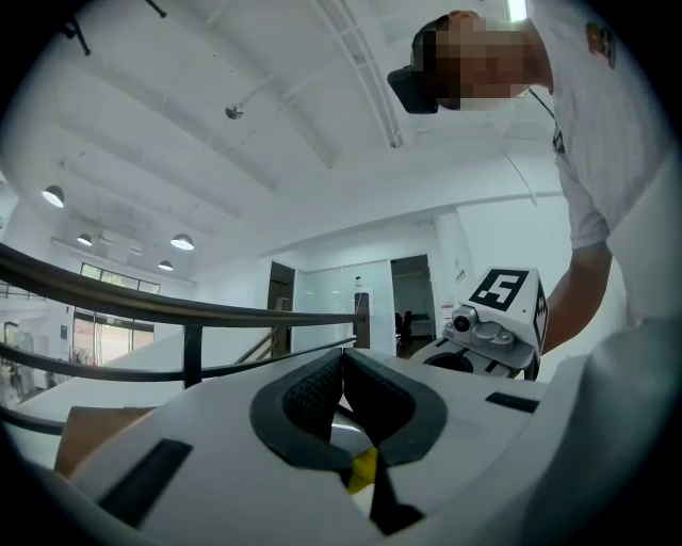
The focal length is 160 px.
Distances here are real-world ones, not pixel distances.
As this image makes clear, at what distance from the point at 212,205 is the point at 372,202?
4.437 m

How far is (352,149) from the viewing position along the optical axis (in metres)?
2.836

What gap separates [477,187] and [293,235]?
3299 millimetres

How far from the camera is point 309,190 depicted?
10.633ft

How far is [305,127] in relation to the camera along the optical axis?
7.573 feet

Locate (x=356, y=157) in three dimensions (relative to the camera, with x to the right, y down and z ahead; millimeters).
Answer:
(270, -2367, 2895)

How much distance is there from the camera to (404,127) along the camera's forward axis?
210.7 centimetres

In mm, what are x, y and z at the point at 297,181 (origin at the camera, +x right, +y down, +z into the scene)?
(-1094, -2180, 3504)

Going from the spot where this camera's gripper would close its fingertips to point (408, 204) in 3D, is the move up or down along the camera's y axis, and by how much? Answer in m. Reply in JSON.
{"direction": "up", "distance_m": 1.075}

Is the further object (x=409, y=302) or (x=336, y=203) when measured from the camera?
(x=409, y=302)

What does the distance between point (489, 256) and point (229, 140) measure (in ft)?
16.128

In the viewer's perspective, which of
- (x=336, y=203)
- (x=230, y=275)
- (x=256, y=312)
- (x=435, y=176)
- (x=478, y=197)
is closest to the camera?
(x=256, y=312)

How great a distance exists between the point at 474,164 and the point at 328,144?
8.770ft

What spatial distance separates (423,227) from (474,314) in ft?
15.659

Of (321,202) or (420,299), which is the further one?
(420,299)

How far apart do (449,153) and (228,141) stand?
4.204 metres

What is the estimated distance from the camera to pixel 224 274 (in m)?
4.395

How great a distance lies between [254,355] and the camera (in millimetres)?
2258

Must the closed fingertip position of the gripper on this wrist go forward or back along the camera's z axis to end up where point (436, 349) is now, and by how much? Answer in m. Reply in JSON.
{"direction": "forward", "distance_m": 0.044}

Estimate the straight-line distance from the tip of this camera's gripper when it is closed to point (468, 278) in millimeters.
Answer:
2579

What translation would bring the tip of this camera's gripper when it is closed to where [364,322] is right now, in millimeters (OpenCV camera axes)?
(296, 656, 2083)

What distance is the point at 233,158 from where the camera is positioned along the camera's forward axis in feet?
8.977

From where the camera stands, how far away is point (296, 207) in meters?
3.284

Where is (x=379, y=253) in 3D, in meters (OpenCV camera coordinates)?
(1.065, -0.553, 4.596)

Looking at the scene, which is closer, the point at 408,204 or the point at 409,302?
the point at 408,204

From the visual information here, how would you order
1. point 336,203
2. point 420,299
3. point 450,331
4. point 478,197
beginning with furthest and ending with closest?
1. point 420,299
2. point 336,203
3. point 478,197
4. point 450,331

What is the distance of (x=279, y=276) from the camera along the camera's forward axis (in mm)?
5425
